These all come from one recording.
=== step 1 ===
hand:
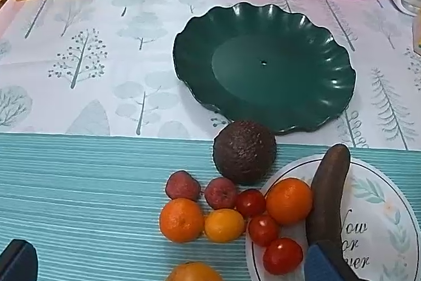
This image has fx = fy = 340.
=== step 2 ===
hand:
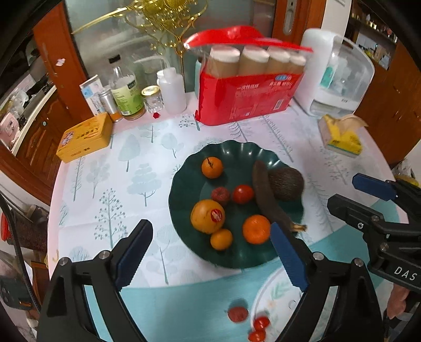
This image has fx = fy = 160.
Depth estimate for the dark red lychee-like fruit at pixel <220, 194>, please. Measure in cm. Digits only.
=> 26.1
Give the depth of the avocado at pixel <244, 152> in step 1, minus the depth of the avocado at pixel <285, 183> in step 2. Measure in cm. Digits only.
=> 5.2
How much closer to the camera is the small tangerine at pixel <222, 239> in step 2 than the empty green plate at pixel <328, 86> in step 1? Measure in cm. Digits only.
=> 16.3
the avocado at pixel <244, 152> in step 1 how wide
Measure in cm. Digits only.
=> 6.1
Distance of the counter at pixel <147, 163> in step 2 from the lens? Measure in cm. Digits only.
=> 33.2
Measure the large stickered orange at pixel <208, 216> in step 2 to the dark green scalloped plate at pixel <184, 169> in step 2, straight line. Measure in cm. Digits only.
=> 11.3
